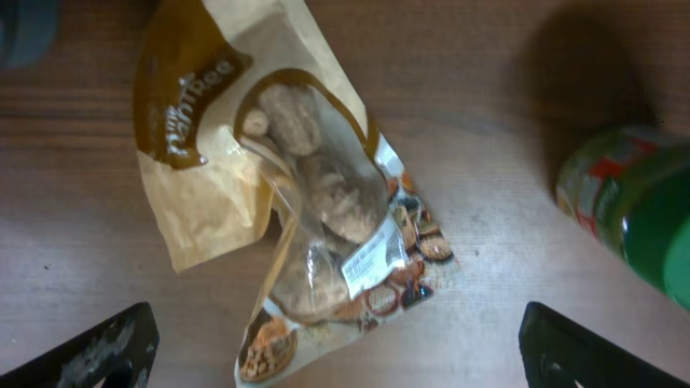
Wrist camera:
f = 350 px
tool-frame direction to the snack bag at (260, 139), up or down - Up.
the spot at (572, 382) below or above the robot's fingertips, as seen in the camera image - Below.
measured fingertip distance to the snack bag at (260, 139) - 9 centimeters.
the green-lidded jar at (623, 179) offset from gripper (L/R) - Right by 13 centimeters.
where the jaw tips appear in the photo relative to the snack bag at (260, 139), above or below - Below.
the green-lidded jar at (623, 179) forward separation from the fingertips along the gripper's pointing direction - 8 centimeters.
